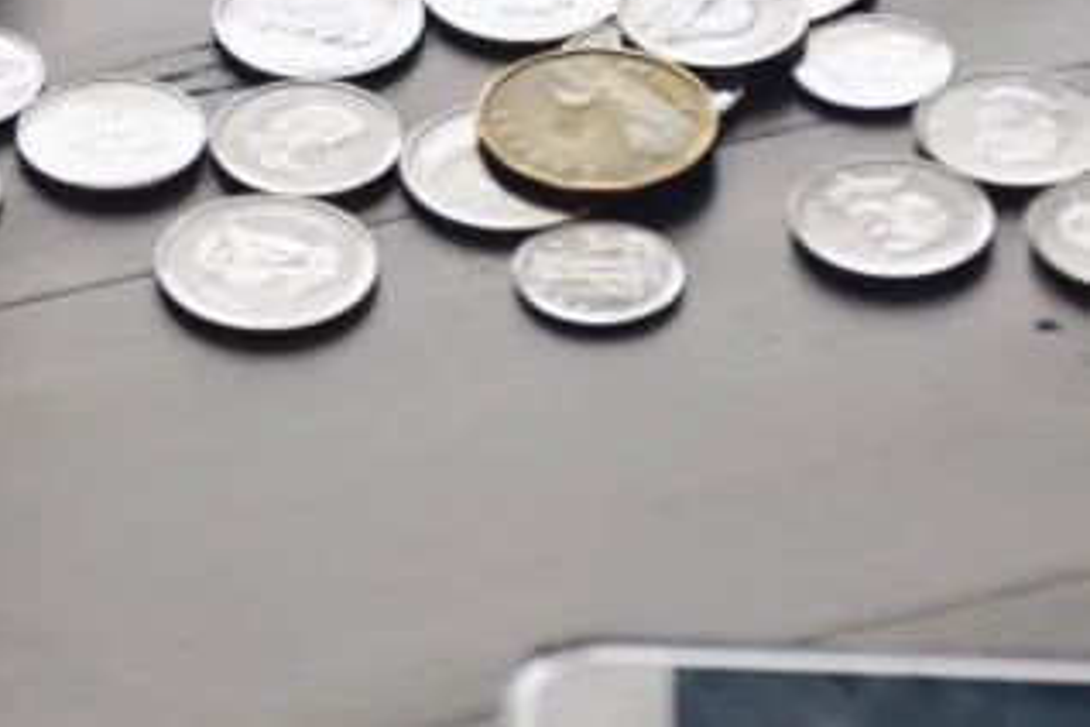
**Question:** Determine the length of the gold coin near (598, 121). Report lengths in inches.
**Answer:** 1.0in

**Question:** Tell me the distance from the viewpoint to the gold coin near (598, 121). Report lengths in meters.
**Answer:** 0.545m

